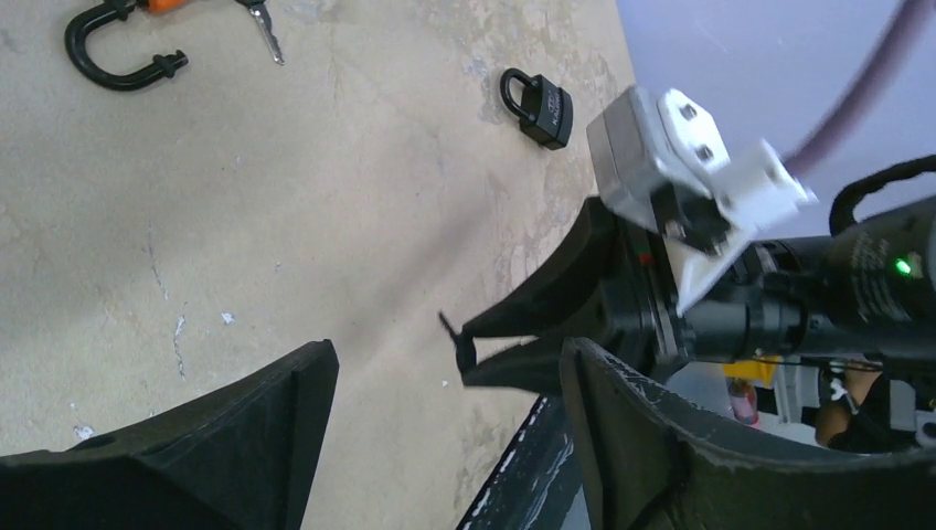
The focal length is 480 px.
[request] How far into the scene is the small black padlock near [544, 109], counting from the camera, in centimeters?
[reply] 42.7 cm
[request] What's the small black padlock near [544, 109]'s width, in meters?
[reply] 0.053 m
